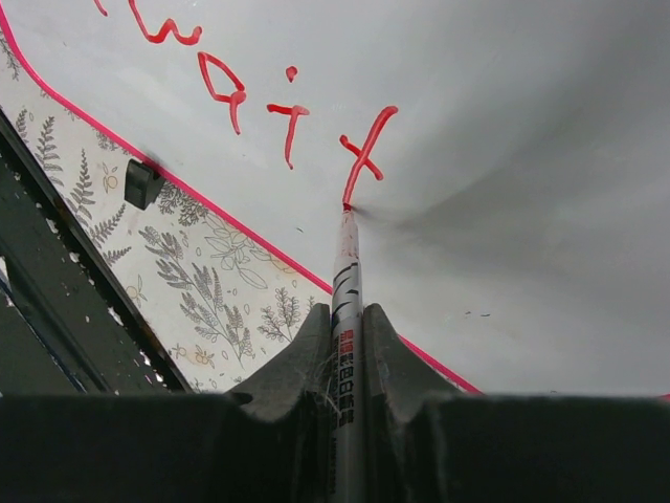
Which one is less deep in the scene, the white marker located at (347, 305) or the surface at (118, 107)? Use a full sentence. From the camera's viewpoint, the closer of the white marker located at (347, 305) and the surface at (118, 107) is the white marker located at (347, 305).
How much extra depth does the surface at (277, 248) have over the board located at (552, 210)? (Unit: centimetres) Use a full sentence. The surface at (277, 248) is more remote from the camera than the board located at (552, 210) by 11.8 centimetres.
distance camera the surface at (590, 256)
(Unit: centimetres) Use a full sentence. The surface at (590, 256) appears at a camera distance of 13.6 centimetres.
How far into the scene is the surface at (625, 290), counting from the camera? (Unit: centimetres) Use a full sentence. The surface at (625, 290) lies at roughly 13.7 centimetres from the camera.
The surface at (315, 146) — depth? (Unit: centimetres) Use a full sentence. The image puts the surface at (315, 146) at a depth of 17.2 centimetres.
